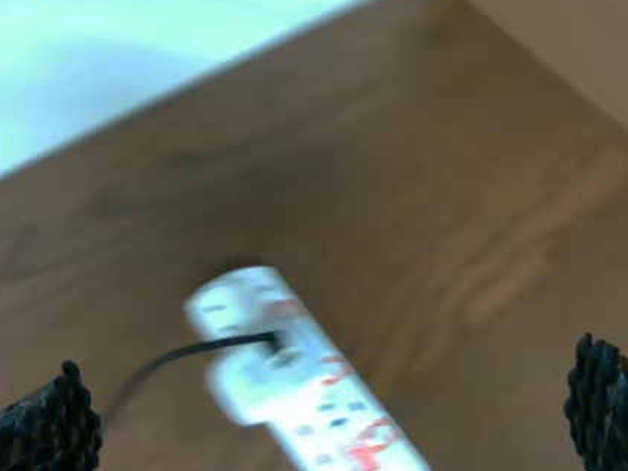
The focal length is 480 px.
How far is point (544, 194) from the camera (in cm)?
45.1
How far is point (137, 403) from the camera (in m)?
0.351
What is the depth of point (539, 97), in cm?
50.7
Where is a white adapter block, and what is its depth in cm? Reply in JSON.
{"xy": [296, 390], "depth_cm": 30.8}
